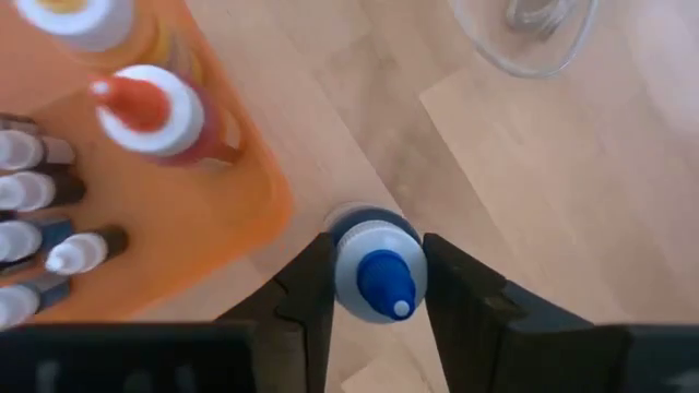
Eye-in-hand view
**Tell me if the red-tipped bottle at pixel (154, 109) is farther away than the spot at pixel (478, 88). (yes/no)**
No.

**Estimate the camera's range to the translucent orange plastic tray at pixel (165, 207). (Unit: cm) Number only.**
20.2

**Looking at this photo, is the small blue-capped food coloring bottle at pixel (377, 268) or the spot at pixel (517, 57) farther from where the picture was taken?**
spot at pixel (517, 57)

